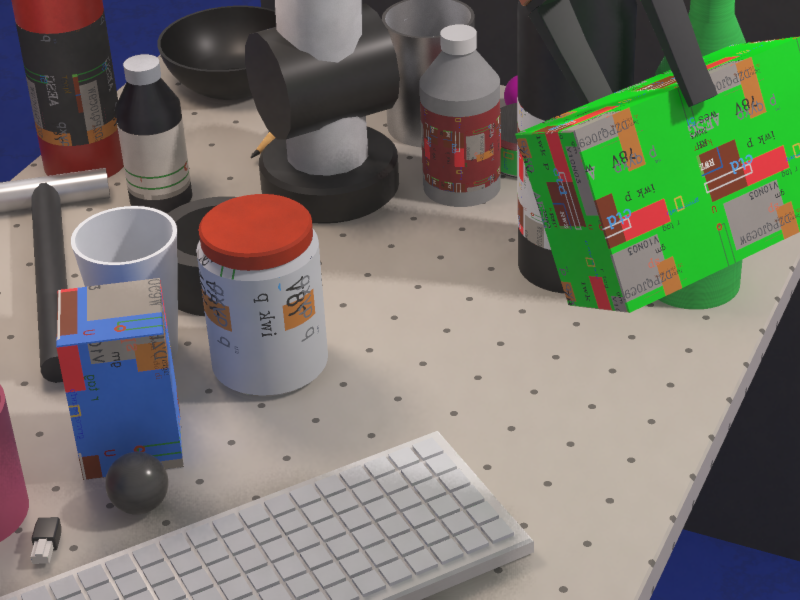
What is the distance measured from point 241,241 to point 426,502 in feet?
0.748

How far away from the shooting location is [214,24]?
1.686 m

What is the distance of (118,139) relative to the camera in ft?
4.996

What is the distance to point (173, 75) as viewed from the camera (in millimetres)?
1616

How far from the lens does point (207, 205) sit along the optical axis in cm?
139.3

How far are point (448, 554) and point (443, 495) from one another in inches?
2.34

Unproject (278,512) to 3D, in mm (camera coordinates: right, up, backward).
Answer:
(-82, -143, -1136)

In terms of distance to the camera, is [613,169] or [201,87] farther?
[201,87]

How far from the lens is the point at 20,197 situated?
1.471 metres

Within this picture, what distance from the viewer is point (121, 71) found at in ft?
10.225

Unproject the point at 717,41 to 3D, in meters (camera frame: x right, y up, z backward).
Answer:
(0.227, 0.185, -1.211)

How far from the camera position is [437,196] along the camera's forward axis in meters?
1.467

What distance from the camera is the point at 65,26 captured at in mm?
1430

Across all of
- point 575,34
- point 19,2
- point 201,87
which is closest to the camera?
point 575,34

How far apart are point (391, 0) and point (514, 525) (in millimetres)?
862

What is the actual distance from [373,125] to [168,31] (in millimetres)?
234

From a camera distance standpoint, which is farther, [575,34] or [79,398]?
[79,398]

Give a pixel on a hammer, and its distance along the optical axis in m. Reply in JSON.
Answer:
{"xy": [51, 243], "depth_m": 1.398}
